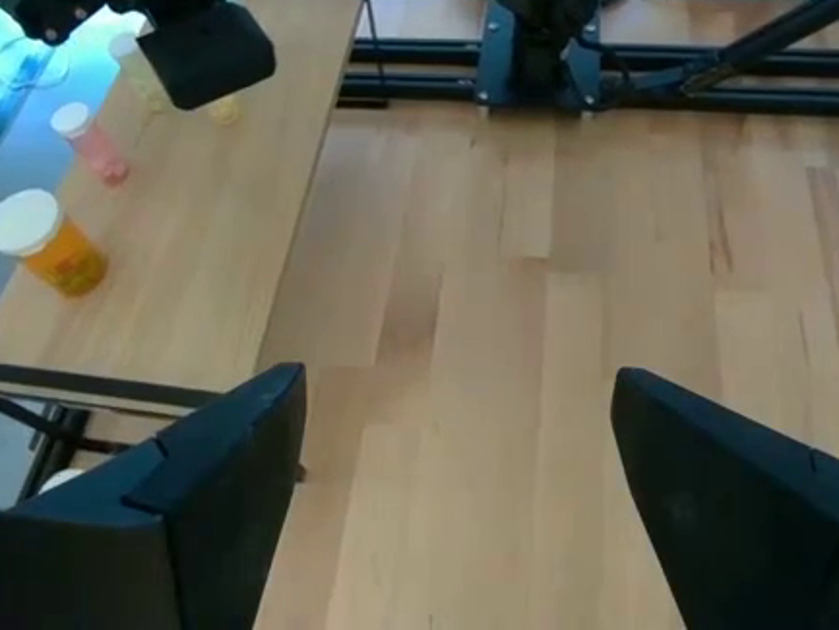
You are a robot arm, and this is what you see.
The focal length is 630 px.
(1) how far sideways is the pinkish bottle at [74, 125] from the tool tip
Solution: Left by 240 mm
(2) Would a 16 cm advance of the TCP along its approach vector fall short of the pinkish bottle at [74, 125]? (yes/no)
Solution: Yes
